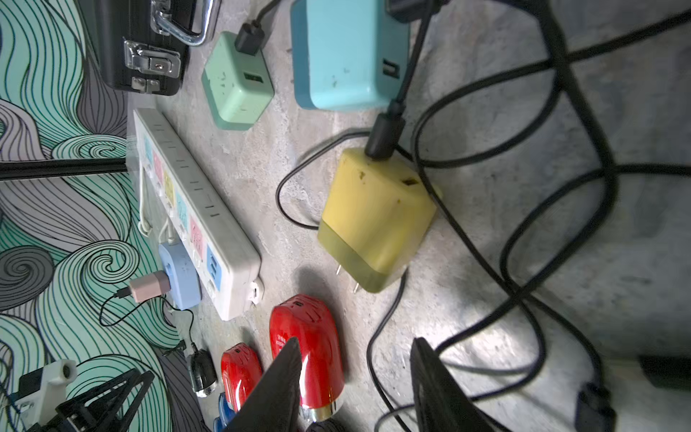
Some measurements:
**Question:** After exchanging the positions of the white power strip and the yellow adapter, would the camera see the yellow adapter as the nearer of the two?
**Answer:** No

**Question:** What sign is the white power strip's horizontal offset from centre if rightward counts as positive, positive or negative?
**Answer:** Negative

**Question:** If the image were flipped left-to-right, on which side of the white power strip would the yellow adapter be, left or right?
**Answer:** Left

